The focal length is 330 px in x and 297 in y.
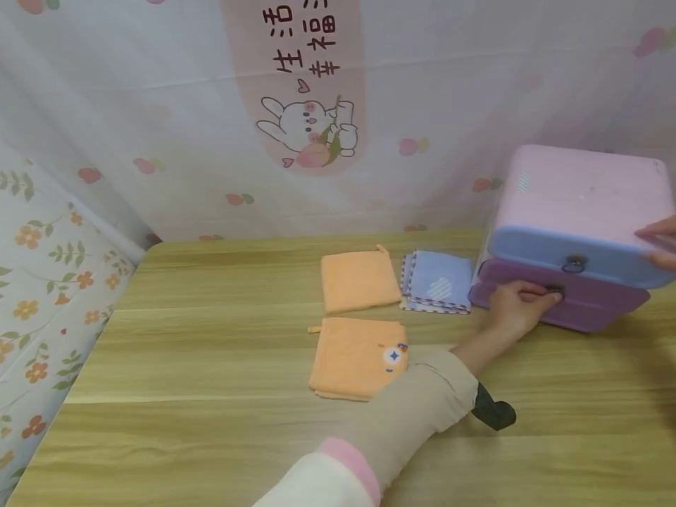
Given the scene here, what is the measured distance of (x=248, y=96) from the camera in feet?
1.52

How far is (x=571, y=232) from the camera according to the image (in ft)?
1.23

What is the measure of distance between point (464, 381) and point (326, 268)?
0.34 metres

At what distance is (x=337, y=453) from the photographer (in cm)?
25.7

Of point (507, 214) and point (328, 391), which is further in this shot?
point (328, 391)

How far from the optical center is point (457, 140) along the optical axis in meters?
0.52

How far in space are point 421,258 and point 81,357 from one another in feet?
1.96

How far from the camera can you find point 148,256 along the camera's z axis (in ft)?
2.32

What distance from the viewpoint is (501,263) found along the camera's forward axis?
437 millimetres

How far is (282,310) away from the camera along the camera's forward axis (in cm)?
59.2

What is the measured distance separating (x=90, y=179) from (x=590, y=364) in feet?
2.92

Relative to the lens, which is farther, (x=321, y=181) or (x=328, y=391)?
(x=321, y=181)

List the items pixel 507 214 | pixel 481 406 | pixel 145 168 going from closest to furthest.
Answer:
1. pixel 481 406
2. pixel 507 214
3. pixel 145 168

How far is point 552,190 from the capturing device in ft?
1.37

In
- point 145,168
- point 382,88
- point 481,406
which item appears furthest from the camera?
point 145,168

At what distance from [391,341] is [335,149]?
1.149ft

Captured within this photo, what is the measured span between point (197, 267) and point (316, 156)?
34.1 centimetres

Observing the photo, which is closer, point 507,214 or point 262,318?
point 507,214

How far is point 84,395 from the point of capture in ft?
1.68

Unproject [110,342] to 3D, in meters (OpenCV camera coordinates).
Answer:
(-0.377, 0.165, 0.572)

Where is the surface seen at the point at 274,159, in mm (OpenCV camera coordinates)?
(-103, -171, 546)

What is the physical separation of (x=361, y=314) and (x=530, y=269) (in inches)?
10.51

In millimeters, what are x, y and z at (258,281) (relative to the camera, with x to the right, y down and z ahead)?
(-150, 59, 632)
